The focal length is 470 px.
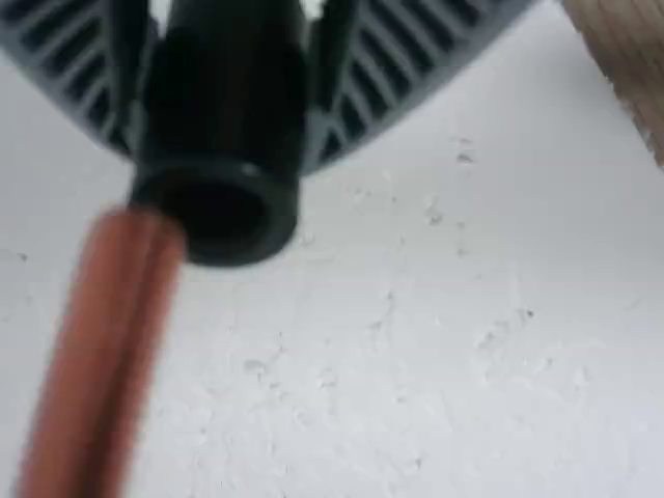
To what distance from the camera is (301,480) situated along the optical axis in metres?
0.201

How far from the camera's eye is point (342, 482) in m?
0.200
